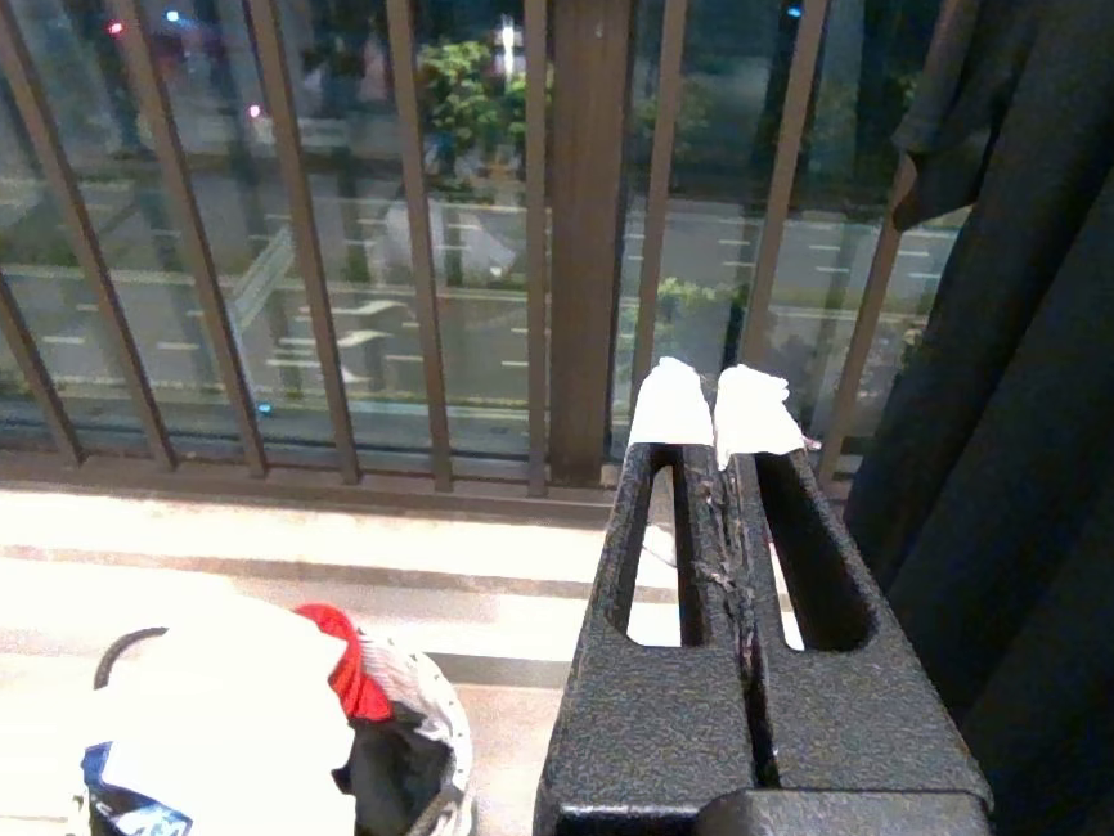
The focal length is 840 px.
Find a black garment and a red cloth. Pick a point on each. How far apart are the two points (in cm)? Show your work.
Black garment: at (391, 776), depth ≈ 79.1 cm
Red cloth: at (362, 695), depth ≈ 87.0 cm
Gap in the image plane ≈ 7.4 cm
Depth gap = 87.0 − 79.1 = 7.9 cm
Straight-line distance = √(gap in the image plane² + depth gap²) = √(7.4² + 7.9²) = 10.8 cm
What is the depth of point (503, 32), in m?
0.806
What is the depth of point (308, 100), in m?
0.861
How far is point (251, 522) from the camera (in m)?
1.153
